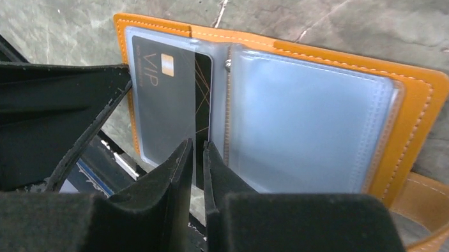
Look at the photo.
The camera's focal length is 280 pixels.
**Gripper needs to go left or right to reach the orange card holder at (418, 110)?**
Right

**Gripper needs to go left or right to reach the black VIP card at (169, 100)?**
Left

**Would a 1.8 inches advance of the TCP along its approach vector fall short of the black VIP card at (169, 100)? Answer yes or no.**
No

